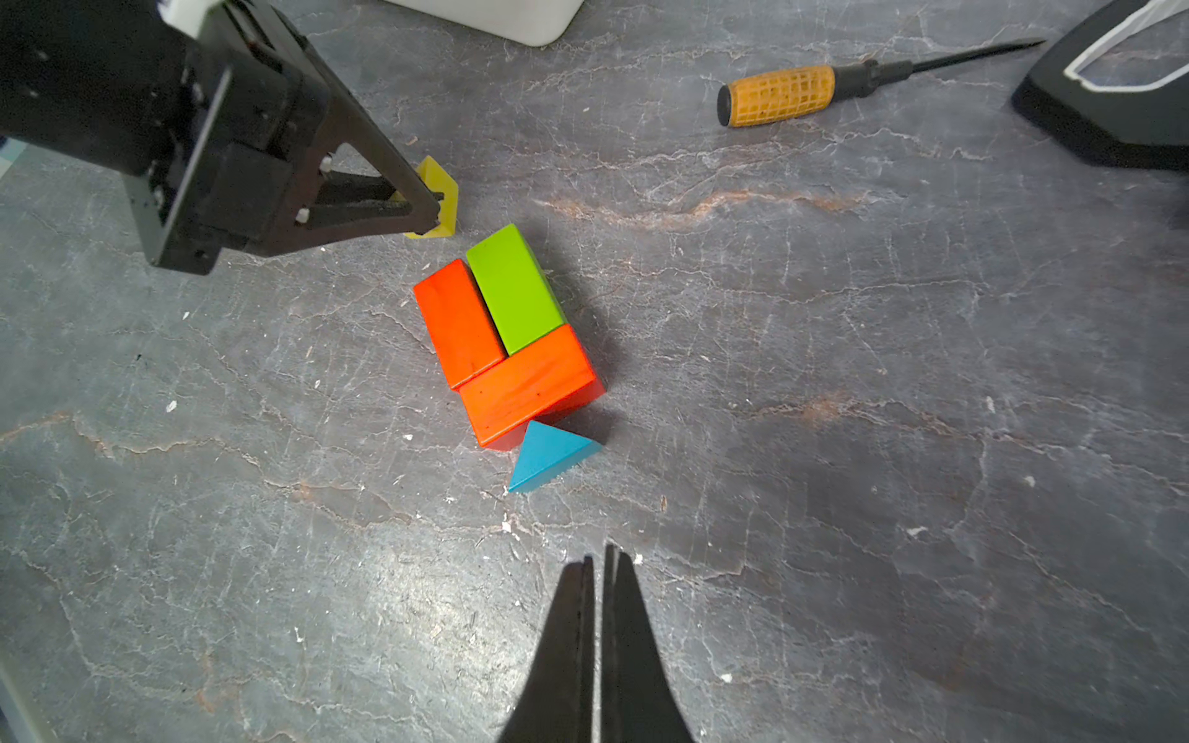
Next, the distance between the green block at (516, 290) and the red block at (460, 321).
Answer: 3.1 cm
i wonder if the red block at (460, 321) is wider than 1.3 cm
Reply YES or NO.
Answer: YES
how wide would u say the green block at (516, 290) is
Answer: 3.1 cm
